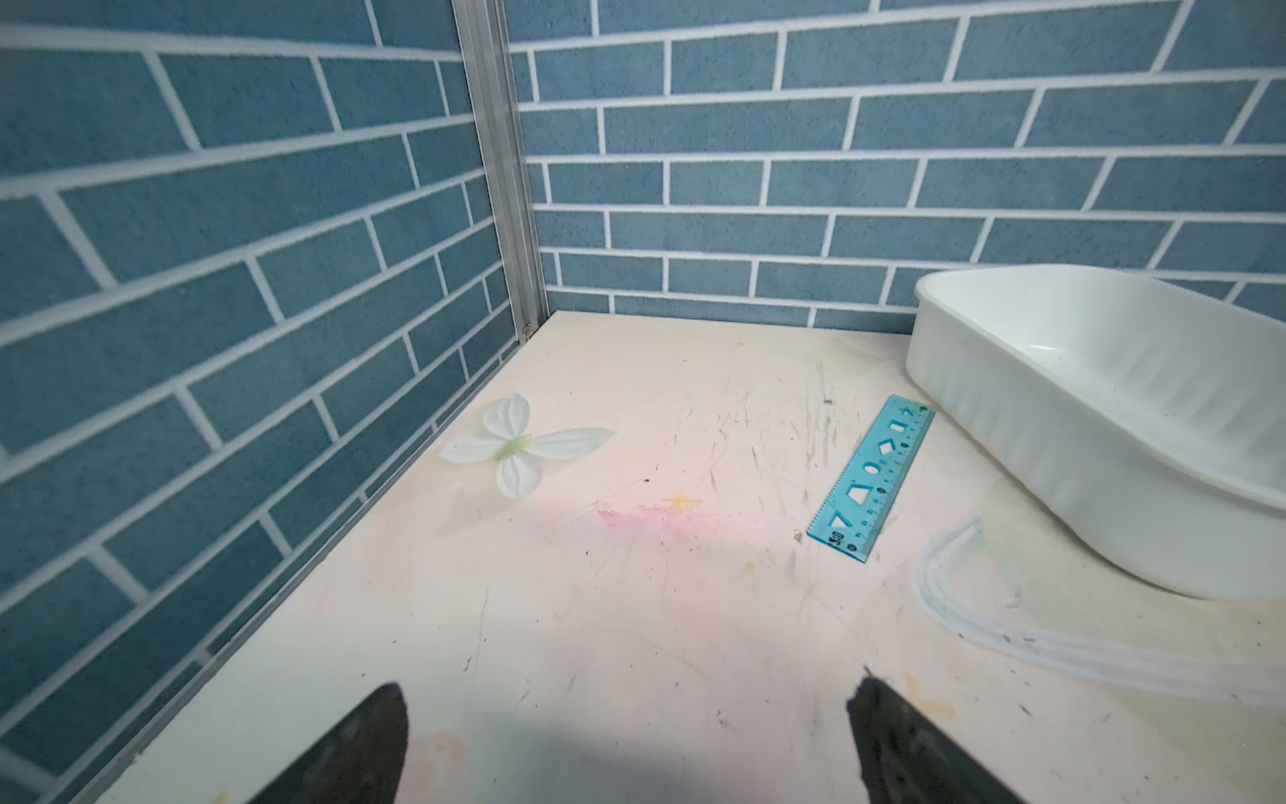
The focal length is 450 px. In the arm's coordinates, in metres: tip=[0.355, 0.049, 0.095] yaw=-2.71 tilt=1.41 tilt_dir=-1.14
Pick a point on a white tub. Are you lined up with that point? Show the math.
White tub: at (1114, 380)
Spot straight below the gripper: below the image
Offset right in the image ≈ 0.354 m
Offset up in the image ≈ 0.236 m
Image right, in the arm's axes = (cos(yaw), sin(yaw)) = (cos(-2.71), sin(-2.71)) = (-0.908, -0.418)
Image up, in the arm's axes = (-sin(yaw), cos(yaw)) = (0.418, -0.908)
Move = offset right × image right + offset up × image up = 0.354 × (-0.908, -0.418) + 0.236 × (0.418, -0.908) = (-0.223, -0.362) m
New position = tip + move = (0.355, 0.049) + (-0.223, -0.362) = (0.132, -0.313) m
Distance to move = √((-0.223)² + (-0.362)²) = 0.425 m
Lined up (within 0.02 m)? 0.425 ≥ 0.02, so no
